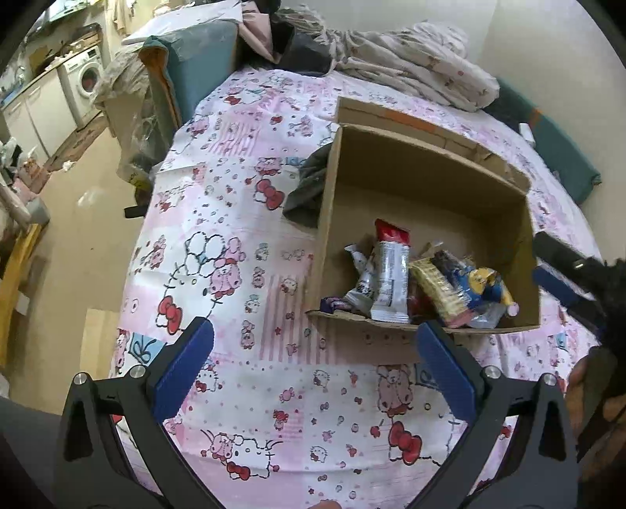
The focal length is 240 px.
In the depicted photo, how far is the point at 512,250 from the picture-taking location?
25.7 cm

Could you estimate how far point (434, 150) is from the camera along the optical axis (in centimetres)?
22.3

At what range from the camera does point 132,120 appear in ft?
1.52

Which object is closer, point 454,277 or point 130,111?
point 454,277

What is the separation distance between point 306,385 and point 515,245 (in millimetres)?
326

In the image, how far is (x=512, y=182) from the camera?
0.869ft

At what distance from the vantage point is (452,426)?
194 millimetres

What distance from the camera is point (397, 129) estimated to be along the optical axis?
14.43 inches

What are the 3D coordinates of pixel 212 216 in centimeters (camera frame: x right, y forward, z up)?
(-13.9, 30.7, 4.7)

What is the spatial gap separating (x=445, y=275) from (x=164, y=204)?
0.41 metres

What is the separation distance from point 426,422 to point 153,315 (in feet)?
1.10

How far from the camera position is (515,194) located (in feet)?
0.78

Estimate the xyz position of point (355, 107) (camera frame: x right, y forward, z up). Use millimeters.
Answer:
(70, 351, 242)

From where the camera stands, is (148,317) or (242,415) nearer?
(242,415)

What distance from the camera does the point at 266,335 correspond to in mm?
237

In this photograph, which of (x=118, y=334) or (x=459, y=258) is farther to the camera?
(x=459, y=258)

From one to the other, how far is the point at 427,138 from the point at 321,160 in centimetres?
21.6
